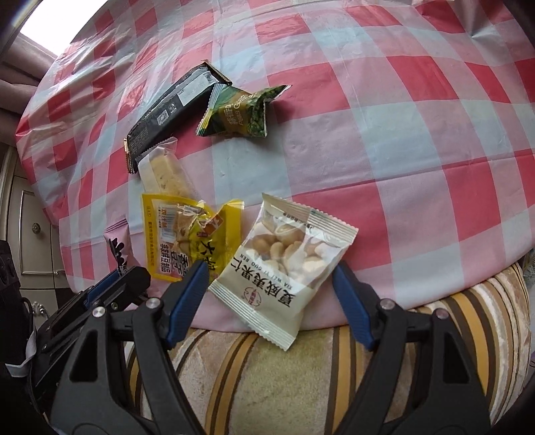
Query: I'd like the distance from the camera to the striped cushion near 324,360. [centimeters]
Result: about 9.2cm
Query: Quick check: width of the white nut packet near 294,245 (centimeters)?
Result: about 5.1cm
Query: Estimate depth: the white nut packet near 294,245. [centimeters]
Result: about 11.8cm
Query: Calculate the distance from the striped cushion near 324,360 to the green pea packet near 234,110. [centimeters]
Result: about 16.9cm
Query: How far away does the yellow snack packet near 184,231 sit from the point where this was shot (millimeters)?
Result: about 136mm
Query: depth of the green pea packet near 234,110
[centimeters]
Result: about 13.1cm
